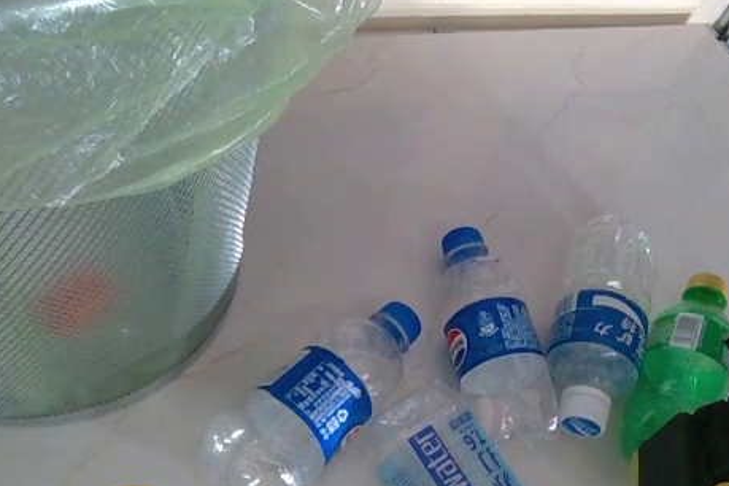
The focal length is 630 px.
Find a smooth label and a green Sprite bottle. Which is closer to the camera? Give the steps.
Smooth label: at (321, 389), depth ~ 33.0 cm
Green Sprite bottle: at (685, 375), depth ~ 40.5 cm
Compare the depths: 33.0 < 40.5
Answer: smooth label
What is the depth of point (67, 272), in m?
0.227
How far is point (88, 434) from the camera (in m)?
0.342
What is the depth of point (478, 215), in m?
0.502
